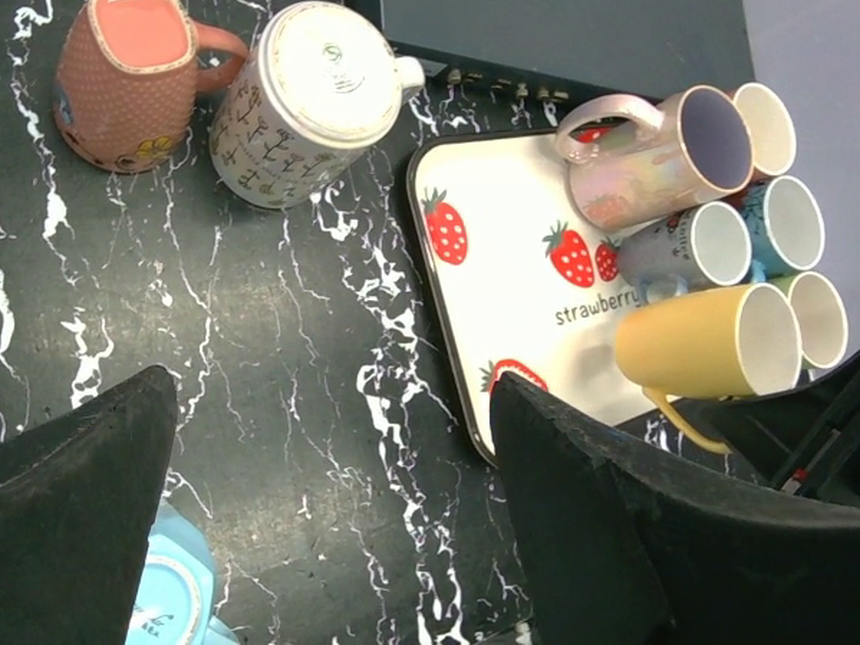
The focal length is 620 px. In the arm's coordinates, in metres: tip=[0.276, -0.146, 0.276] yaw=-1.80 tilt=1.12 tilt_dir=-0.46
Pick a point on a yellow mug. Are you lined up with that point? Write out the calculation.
Yellow mug: at (704, 344)
Spot straight below the gripper: (153, 408)
Gap right in the picture ≈ 0.335 m
Gap up in the picture ≈ 0.043 m
Picture right, in the arm's axes = (cos(yaw), sin(yaw)) = (cos(-1.80), sin(-1.80)) = (-0.227, -0.974)
Picture up, in the arm's axes = (-sin(yaw), cos(yaw)) = (0.974, -0.227)
Move = gap right * picture right + gap up * picture up = 0.335 * (-0.227, -0.974) + 0.043 * (0.974, -0.227) = (-0.034, -0.336) m
Goal = tip + move = (0.276, -0.146) + (-0.034, -0.336) = (0.242, -0.482) m
Distance to move = sqrt((-0.034)^2 + (-0.336)^2) = 0.338 m
Lined up (within 0.02 m)? 0.338 >= 0.02, so no
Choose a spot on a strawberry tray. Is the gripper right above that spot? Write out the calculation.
Strawberry tray: at (531, 292)
Spot straight below the gripper: (153, 408)
Gap right in the picture ≈ 0.300 m
Gap up in the picture ≈ 0.100 m
Picture right, in the arm's axes = (cos(yaw), sin(yaw)) = (cos(-1.80), sin(-1.80)) = (-0.227, -0.974)
Picture up, in the arm's axes = (-sin(yaw), cos(yaw)) = (0.974, -0.227)
Move = gap right * picture right + gap up * picture up = 0.300 * (-0.227, -0.974) + 0.100 * (0.974, -0.227) = (0.029, -0.315) m
Goal = tip + move = (0.276, -0.146) + (0.029, -0.315) = (0.305, -0.461) m
Distance to move = sqrt(0.029^2 + (-0.315)^2) = 0.316 m
Lined up (within 0.02 m)? 0.316 >= 0.02, so no
